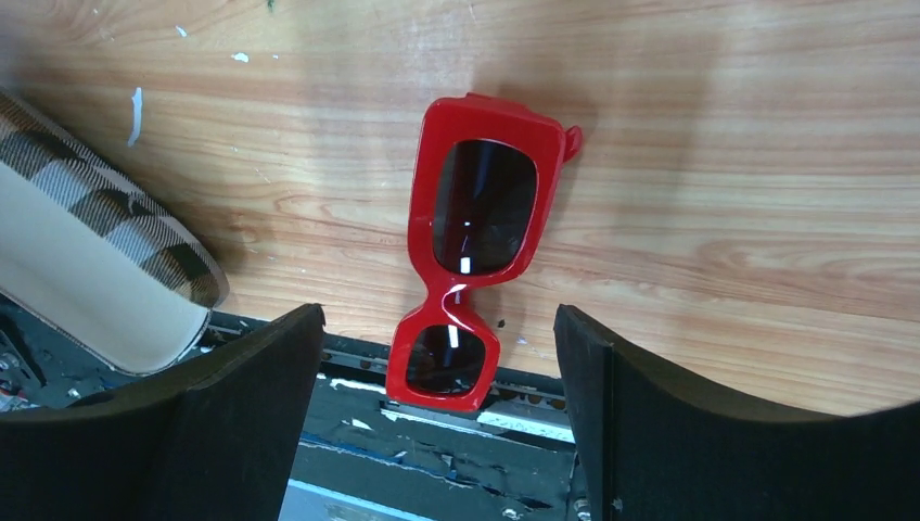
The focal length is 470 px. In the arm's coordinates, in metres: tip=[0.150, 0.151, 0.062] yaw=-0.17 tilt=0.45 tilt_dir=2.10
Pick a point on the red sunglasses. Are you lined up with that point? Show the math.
Red sunglasses: at (477, 217)
Going straight down, the gripper lands at: (458, 280)
Gap right in the picture ≈ 0.006 m
Gap up in the picture ≈ 0.024 m
Picture right, in the arm's axes = (cos(yaw), sin(yaw)) = (cos(-0.17), sin(-0.17)) = (0.986, -0.169)
Picture up, in the arm's axes = (-sin(yaw), cos(yaw)) = (0.169, 0.986)
Move = gap right × picture right + gap up × picture up = 0.006 × (0.986, -0.169) + 0.024 × (0.169, 0.986) = (0.010, 0.023) m
Target = tip + move = (0.150, 0.151) + (0.010, 0.023) = (0.160, 0.174) m
Distance to move = √(0.010² + 0.023²) = 0.025 m
Lined up (within 0.02 m)? 0.025 ≥ 0.02, so no
